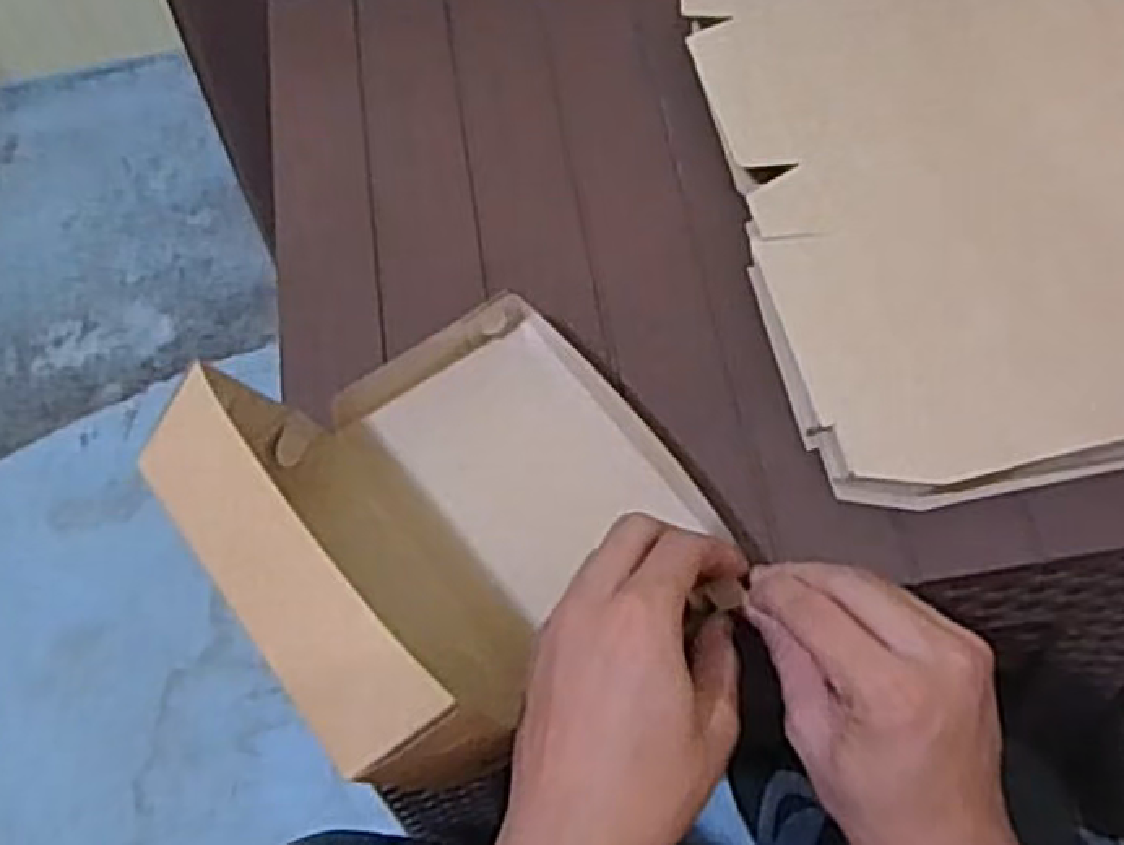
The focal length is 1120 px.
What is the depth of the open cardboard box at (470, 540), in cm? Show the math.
Edge pixels: (196, 364), (498, 766)
Physical size ~ 20.9 cm
Size in the image = sqrt((498 - 196)**2 + (766 - 364)**2) = 503 px
Depth = focal length * physical size / size in the image = 1120 * 20.9 / 503 = 46.5 cm
